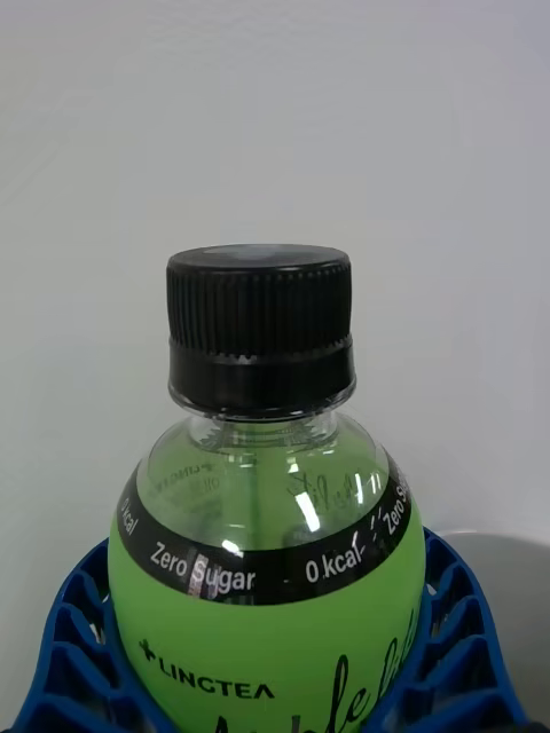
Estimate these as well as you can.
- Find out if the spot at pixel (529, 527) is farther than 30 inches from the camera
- no
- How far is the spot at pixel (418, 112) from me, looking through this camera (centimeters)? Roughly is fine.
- 29 centimeters
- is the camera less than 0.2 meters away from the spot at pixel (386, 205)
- no
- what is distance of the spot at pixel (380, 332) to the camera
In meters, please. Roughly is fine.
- 0.31 meters
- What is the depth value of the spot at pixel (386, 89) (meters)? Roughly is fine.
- 0.29 meters
